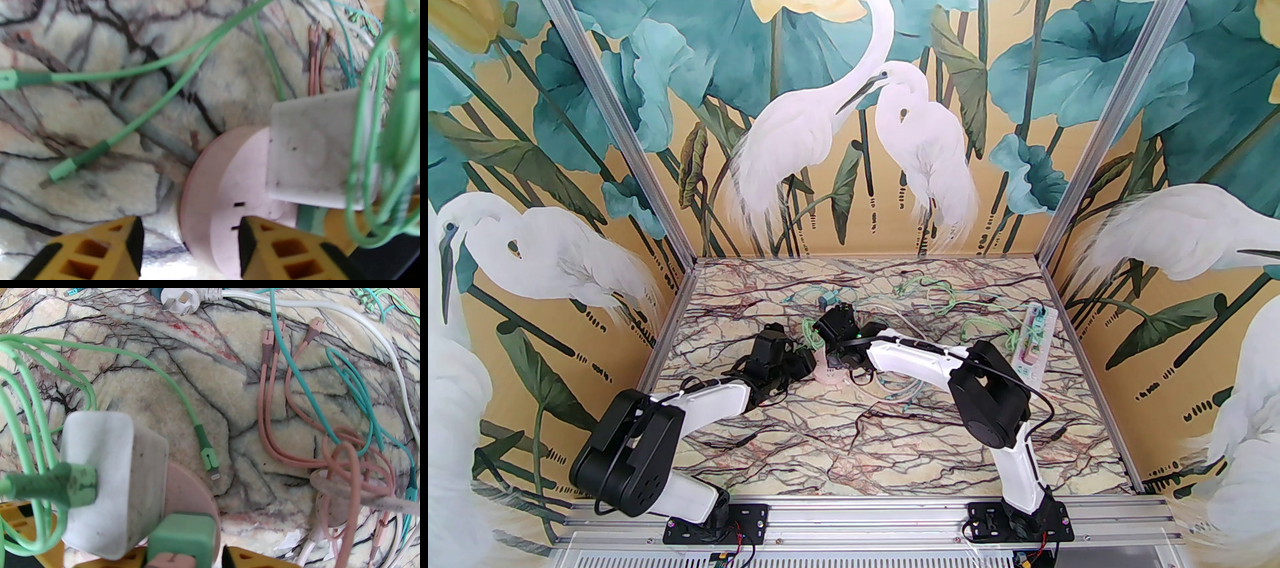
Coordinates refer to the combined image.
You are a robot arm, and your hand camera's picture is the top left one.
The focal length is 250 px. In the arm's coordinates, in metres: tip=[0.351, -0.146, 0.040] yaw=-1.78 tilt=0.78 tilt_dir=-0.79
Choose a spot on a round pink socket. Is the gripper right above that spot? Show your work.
Round pink socket: pixel (214, 204)
Going straight down, the gripper lands at: (149, 202)
Gap right in the image ≈ 0.020 m
Gap up in the image ≈ 0.003 m
Image right, in the arm's axes = (cos(yaw), sin(yaw)) = (cos(-1.78), sin(-1.78)) = (-0.208, -0.978)
Image up, in the arm's axes = (-sin(yaw), cos(yaw)) = (0.978, -0.208)
Move = gap right × image right + gap up × image up = 0.020 × (-0.208, -0.978) + 0.003 × (0.978, -0.208) = (-0.001, -0.020) m
Goal = tip + move = (0.351, -0.146) + (-0.001, -0.020) = (0.350, -0.166) m
Length of the move = √((-0.001)² + (-0.020)²) = 0.02002 m
Lined up (within 0.02 m)? 0.02002 ≥ 0.02, so no
